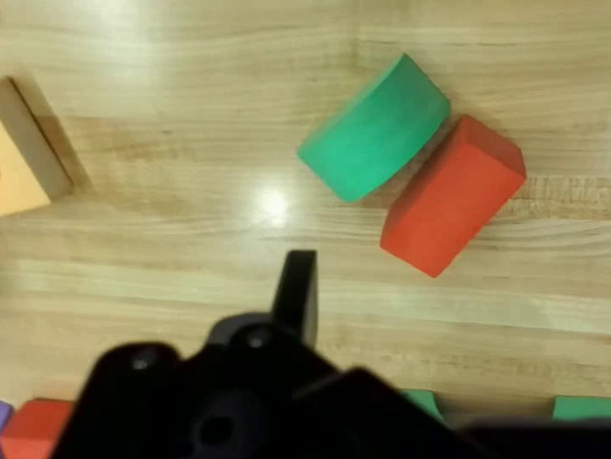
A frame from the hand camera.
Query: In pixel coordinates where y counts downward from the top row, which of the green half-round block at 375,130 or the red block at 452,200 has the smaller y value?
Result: the green half-round block
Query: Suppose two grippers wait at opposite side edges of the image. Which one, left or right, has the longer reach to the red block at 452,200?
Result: left
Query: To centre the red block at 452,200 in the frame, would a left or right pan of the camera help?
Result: right
